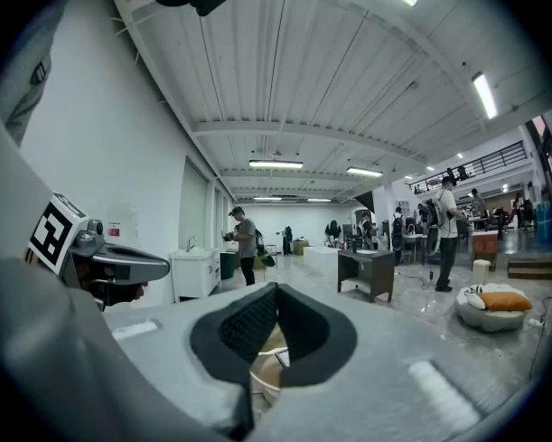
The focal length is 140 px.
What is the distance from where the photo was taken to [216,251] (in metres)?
2.473

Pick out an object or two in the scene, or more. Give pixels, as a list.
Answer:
- table (269, 361)

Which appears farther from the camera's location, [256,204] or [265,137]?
[256,204]

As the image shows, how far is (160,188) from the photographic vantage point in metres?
1.435

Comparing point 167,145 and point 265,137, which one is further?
point 265,137

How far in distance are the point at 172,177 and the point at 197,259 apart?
1.271 metres

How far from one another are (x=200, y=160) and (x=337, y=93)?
9.577 ft

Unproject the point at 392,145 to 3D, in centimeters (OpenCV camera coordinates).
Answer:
(269.2, -171.1, 230.1)

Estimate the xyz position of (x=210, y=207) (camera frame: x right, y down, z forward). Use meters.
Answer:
(-1.850, -0.370, 3.590)

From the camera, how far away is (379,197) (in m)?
4.344

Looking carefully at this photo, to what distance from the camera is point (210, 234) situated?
11.625 feet

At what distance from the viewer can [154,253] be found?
131.4cm

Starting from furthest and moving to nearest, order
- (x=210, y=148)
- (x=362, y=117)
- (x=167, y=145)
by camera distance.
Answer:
(x=210, y=148) → (x=362, y=117) → (x=167, y=145)

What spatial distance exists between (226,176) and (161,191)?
8.011ft

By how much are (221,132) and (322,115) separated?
1673mm

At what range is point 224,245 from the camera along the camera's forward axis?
490.7cm

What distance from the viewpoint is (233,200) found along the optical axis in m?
5.068

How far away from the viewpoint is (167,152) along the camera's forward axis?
1482mm
